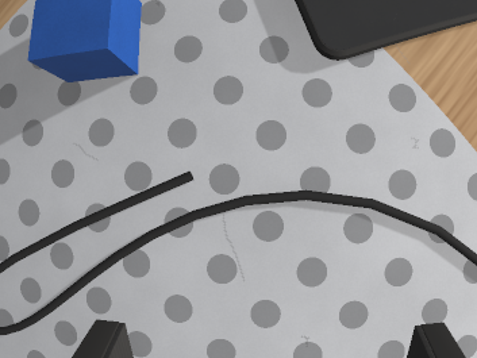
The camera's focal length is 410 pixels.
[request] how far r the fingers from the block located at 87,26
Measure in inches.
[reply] 5 in
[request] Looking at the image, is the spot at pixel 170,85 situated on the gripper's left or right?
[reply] left
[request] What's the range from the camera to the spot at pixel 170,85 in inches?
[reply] 6 in
